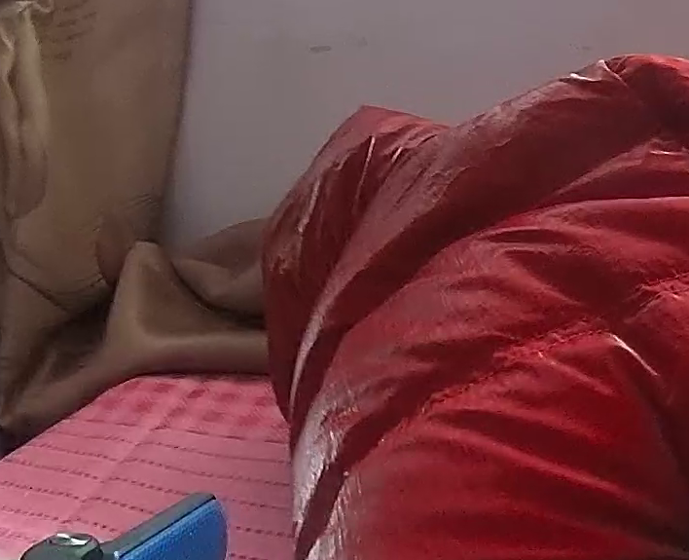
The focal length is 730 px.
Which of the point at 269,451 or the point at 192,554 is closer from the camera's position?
the point at 192,554

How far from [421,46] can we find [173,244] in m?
0.338

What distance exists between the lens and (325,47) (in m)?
0.639

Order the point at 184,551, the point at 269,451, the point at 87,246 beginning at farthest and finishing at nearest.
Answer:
the point at 87,246
the point at 269,451
the point at 184,551

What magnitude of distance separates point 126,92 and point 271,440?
0.428m

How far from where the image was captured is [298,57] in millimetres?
654

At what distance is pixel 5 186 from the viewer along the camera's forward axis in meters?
0.612

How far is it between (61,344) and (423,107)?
0.383 m

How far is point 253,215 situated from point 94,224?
156mm

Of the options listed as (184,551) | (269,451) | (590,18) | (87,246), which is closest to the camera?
(184,551)

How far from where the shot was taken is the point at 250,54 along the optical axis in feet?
2.217

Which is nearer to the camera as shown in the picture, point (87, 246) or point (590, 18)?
point (590, 18)

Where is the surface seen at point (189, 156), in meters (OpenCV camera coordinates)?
(-0.161, -0.126, 0.736)

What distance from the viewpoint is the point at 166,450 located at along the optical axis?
1.291 feet

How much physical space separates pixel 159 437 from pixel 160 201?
377 mm

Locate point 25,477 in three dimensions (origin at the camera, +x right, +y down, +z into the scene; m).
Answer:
(-0.181, 0.104, 0.371)

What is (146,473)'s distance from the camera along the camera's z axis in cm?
36.9

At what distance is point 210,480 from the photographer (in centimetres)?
35.9

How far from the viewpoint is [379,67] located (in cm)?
62.2

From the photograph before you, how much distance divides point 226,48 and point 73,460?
1.445 ft

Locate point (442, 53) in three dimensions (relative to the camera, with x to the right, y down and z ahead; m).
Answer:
(0.077, -0.191, 0.593)

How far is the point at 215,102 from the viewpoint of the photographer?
0.707 meters

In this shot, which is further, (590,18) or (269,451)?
(590,18)
